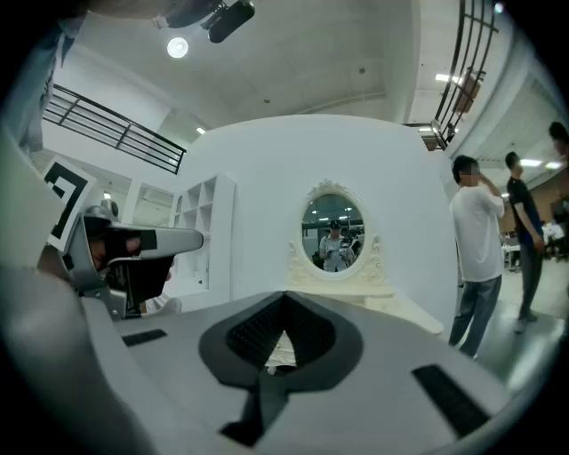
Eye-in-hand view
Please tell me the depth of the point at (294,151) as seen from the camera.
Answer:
Roughly 113.0 cm
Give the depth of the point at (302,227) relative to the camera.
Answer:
Roughly 99.3 cm
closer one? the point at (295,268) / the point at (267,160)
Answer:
The point at (295,268)
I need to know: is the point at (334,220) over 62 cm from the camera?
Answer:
Yes
